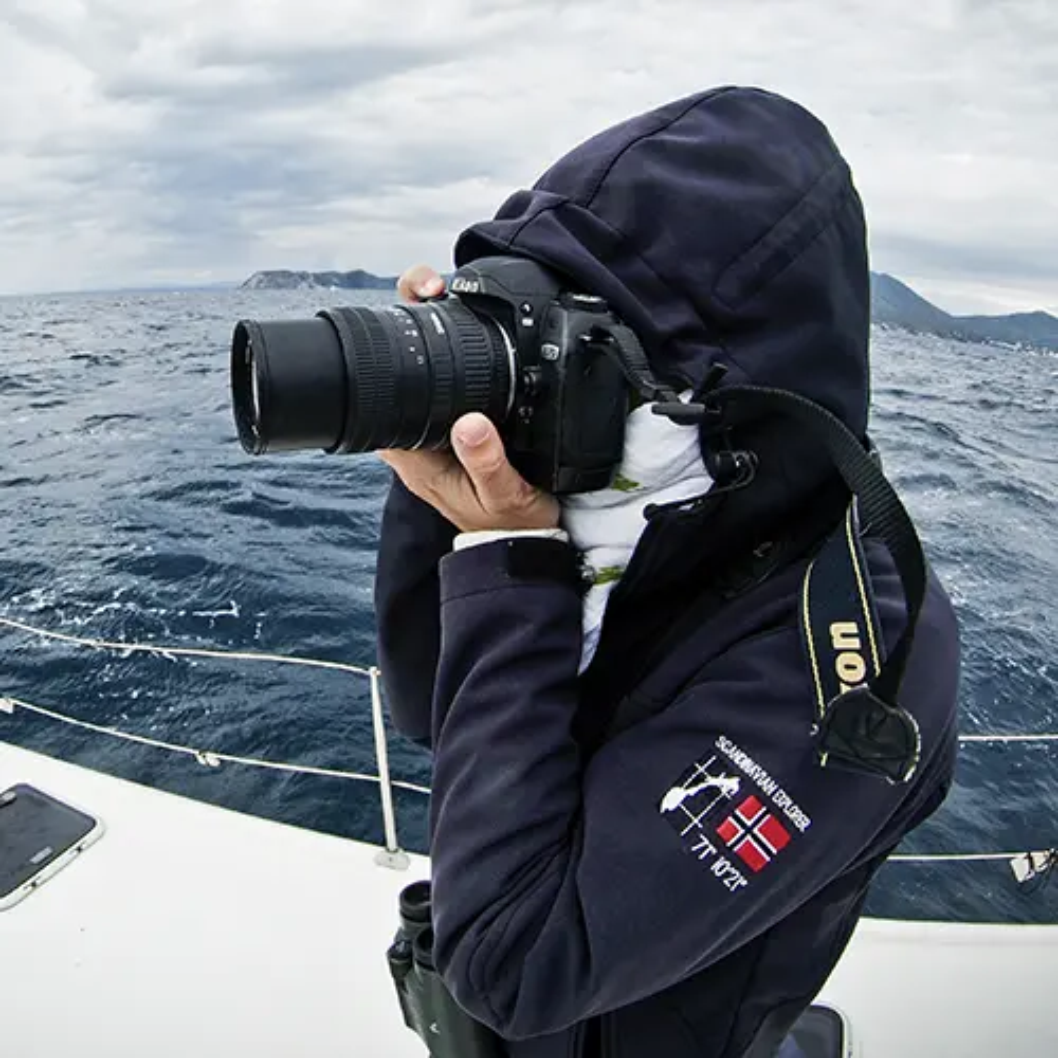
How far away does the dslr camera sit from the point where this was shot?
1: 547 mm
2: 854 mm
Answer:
2
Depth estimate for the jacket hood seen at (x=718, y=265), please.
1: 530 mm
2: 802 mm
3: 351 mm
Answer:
2
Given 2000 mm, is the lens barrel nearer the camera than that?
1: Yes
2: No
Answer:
1
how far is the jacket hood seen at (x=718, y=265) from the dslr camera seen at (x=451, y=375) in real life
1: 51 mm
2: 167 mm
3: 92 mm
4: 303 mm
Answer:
2
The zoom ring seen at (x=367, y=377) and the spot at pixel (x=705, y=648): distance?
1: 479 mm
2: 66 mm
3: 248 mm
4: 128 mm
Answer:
3
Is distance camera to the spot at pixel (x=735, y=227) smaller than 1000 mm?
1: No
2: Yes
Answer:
2
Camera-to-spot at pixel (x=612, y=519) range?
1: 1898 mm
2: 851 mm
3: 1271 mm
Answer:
2
